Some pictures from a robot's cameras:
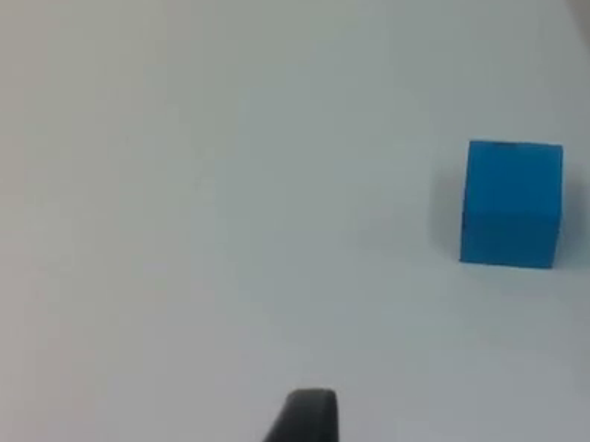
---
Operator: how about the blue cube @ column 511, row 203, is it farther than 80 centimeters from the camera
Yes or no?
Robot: no
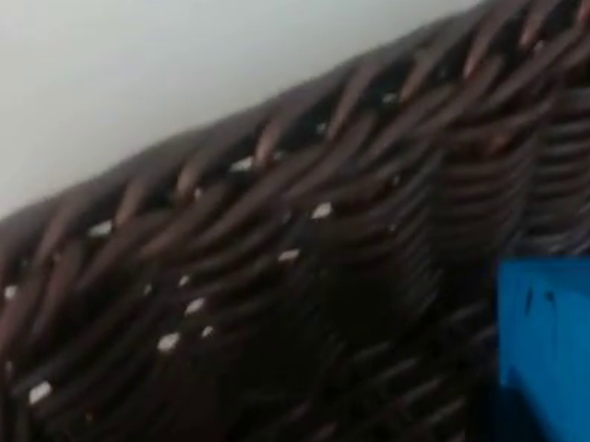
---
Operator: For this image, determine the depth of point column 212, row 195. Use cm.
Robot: approximately 11.9 centimeters
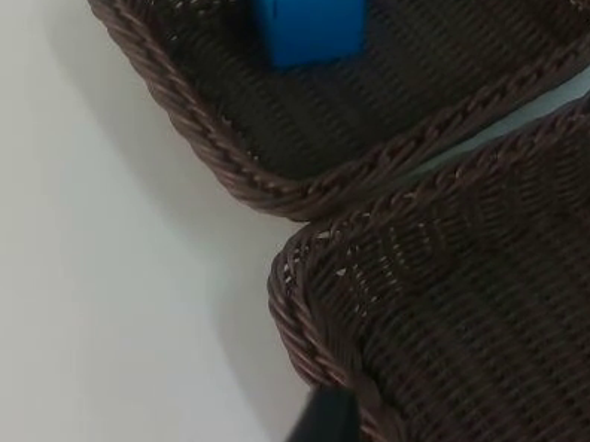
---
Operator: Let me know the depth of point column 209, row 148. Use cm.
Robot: approximately 40.9 centimeters
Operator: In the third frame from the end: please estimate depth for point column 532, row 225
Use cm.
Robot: approximately 45.1 centimeters
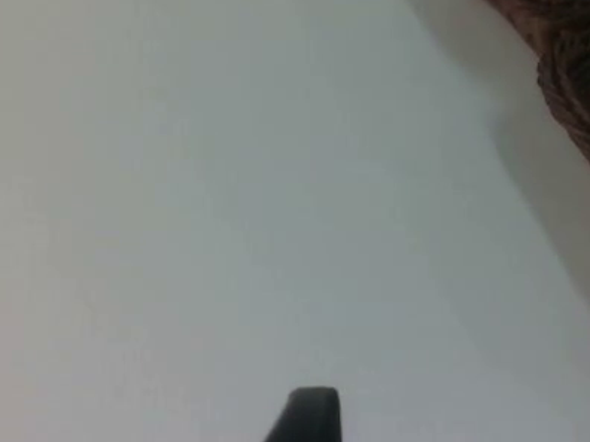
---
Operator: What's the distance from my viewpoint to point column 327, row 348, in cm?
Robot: approximately 46.2 centimeters
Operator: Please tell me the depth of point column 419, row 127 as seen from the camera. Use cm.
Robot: approximately 55.2 centimeters
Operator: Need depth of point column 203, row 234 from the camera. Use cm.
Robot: approximately 52.2 centimeters
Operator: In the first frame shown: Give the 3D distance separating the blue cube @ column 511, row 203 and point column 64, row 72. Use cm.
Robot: approximately 32.7 centimeters
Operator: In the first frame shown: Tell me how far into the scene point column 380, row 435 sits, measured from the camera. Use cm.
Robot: approximately 43.6 centimeters
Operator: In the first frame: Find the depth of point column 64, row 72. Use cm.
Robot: approximately 62.4 centimeters
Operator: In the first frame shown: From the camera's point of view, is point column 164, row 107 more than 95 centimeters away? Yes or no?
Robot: no
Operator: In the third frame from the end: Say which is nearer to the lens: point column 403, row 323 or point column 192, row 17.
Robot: point column 403, row 323
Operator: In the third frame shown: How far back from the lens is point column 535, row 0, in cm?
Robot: approximately 53.4 centimeters
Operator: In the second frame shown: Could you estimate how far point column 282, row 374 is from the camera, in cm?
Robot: approximately 15.9 centimeters
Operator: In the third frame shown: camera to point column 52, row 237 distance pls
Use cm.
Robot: approximately 46.6 centimeters
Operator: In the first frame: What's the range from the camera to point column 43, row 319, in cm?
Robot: approximately 50.2 centimeters
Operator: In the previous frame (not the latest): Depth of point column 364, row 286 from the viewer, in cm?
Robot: approximately 42.6 centimeters
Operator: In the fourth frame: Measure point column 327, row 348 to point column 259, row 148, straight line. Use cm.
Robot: approximately 15.1 centimeters
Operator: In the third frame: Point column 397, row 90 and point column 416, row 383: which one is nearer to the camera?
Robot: point column 416, row 383
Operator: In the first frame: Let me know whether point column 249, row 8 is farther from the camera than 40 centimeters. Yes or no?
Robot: yes
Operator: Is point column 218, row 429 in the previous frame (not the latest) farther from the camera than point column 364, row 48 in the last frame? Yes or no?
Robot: no
